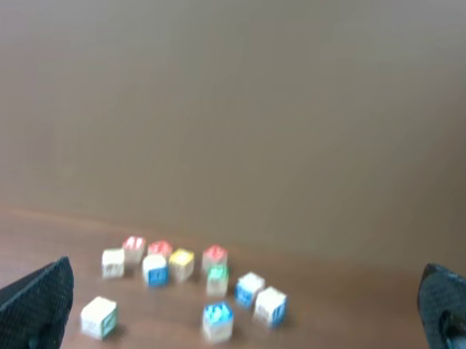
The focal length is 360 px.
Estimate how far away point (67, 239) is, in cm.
64.8
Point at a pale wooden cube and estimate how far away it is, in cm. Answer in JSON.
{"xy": [98, 315], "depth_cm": 42.8}
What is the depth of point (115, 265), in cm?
54.5
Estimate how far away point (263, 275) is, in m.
0.594
